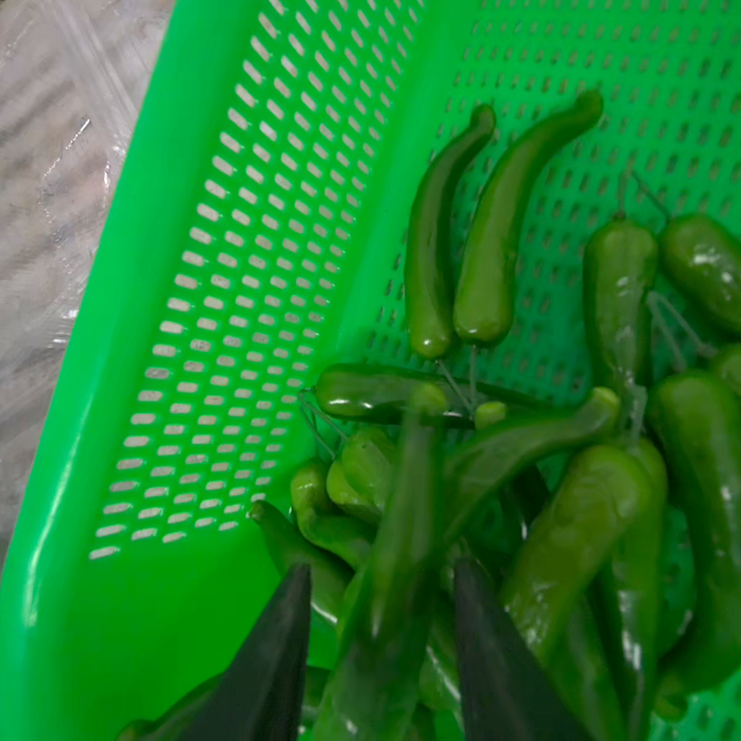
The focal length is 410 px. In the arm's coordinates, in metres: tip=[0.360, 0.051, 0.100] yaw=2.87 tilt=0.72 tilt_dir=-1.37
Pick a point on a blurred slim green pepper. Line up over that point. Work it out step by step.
Blurred slim green pepper: at (406, 487)
Going straight down, the gripper lands at: (383, 591)
Gap right in the picture ≈ 0.005 m
Gap up in the picture ≈ 0.021 m
Picture right, in the arm's axes = (cos(yaw), sin(yaw)) = (cos(2.87), sin(2.87)) = (-0.963, 0.268)
Picture up, in the arm's axes = (-sin(yaw), cos(yaw)) = (-0.268, -0.963)
Move = gap right × picture right + gap up × picture up = 0.005 × (-0.963, 0.268) + 0.021 × (-0.268, -0.963) = (-0.010, -0.019) m
Target = tip + move = (0.360, 0.051) + (-0.010, -0.019) = (0.350, 0.032) m
Length of the move = √((-0.010)² + (-0.019)²) = 0.021 m
Lined up already (within 0.02 m)? 0.021 ≥ 0.02, so no
